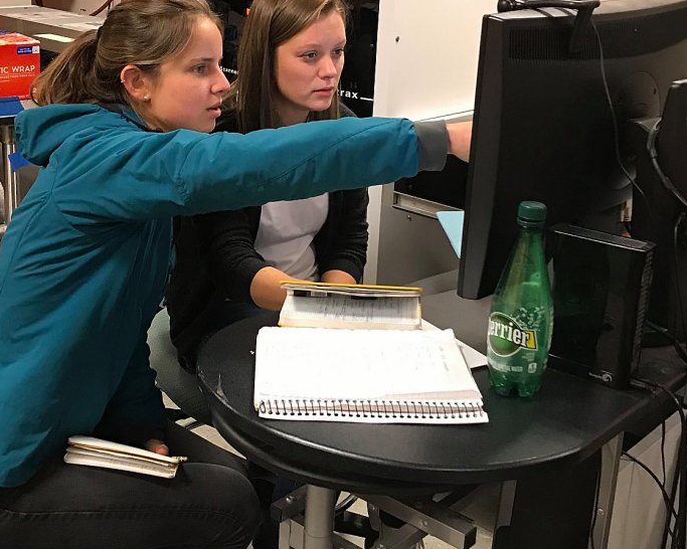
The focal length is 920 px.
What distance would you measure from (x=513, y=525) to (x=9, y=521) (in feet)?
2.41

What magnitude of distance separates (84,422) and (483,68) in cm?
72

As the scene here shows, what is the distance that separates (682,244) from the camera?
114cm

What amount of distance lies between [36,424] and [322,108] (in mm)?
821

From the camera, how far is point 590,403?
106cm

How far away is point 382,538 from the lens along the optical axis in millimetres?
1224

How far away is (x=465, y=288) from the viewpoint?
1098 millimetres

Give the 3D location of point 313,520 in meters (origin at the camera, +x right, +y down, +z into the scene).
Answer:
(-0.04, 0.31, 1.16)

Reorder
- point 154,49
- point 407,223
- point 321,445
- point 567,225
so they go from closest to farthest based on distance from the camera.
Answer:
point 321,445 → point 567,225 → point 154,49 → point 407,223

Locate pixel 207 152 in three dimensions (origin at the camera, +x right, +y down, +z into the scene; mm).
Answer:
(-153, -138, 1033)

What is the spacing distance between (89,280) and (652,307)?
73 centimetres

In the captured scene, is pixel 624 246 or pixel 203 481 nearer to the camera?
pixel 624 246

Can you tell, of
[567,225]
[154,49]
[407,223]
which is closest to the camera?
[567,225]

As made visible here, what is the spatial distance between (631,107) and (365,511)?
118 cm

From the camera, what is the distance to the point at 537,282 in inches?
40.4

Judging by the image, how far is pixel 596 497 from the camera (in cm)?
125

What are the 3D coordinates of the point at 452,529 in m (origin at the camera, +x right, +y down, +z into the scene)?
(0.13, 0.30, 1.10)

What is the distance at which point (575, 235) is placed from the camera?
3.54 ft

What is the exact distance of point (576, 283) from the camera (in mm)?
1105

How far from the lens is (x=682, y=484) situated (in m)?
1.29

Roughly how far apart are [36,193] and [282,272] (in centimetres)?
48

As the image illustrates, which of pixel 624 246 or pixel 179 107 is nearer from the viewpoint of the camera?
pixel 624 246
